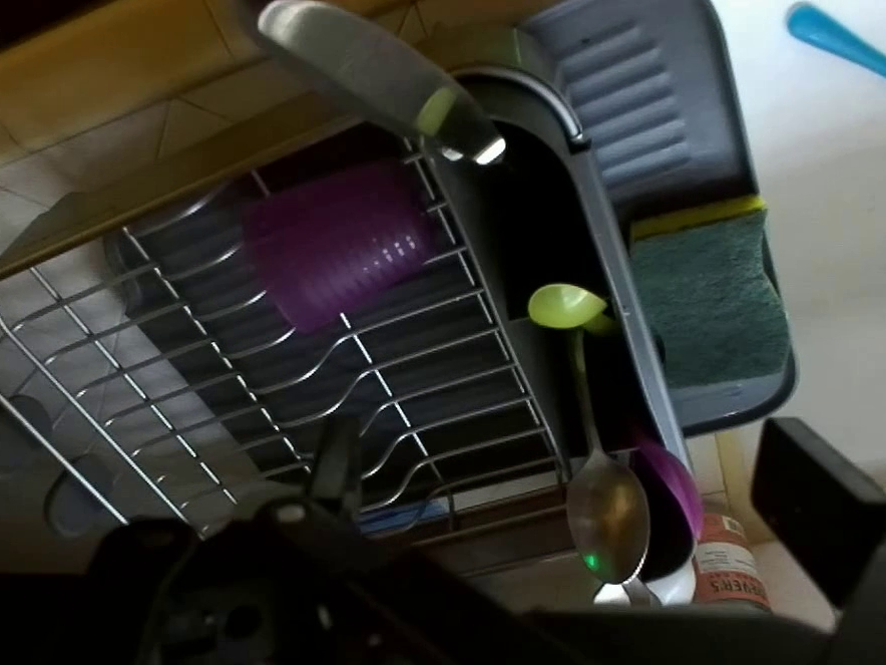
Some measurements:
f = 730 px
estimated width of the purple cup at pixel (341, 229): 8.8 centimetres
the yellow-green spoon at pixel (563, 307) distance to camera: 32.5 centimetres
